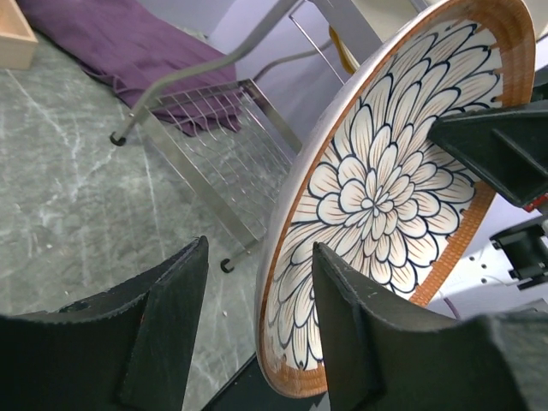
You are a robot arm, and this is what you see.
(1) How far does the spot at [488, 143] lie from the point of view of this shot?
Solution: ~19.2 cm.
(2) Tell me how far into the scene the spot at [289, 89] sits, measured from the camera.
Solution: ~83.8 cm.
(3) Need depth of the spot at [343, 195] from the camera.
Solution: ~16.7 cm.
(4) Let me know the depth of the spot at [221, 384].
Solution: ~43.4 cm.
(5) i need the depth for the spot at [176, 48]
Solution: ~70.0 cm.
